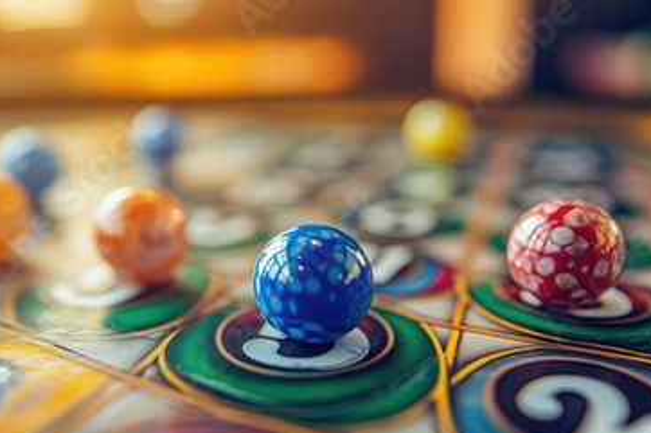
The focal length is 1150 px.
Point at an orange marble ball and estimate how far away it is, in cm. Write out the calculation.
Position in the image: (142, 234)
Opposite edges: (115, 191), (168, 279)
Apparent size = sqrt((168 - 115)^2 + (279 - 191)^2) = 103 px
True size: about 1.6 cm
Depth = focal length * true size / apparent size = 1150 * 1.6 / 103 = 17.9 cm
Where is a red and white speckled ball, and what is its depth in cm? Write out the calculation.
Position in the image: (565, 252)
Opposite edges: (508, 250), (624, 252)
Apparent size = sqrt((624 - 508)^2 + (252 - 250)^2) = 116 px
True size: about 1.7 cm
Depth = focal length * true size / apparent size = 1150 * 1.7 / 116 = 16.9 cm
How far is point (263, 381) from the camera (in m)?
0.15
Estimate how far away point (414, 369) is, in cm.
15.3
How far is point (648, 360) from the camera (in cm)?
15.5
